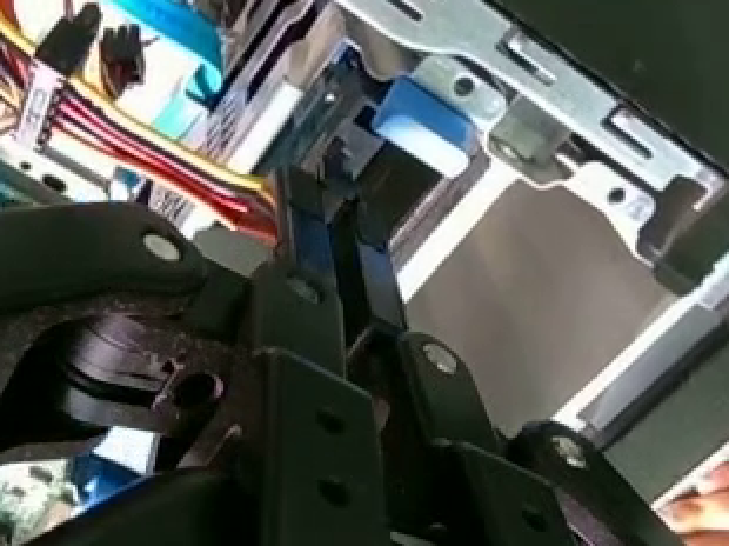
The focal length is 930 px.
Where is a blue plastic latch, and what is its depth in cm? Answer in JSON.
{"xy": [417, 123], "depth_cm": 15.4}
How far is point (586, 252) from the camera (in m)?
0.233
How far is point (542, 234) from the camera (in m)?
0.259
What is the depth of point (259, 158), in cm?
17.4
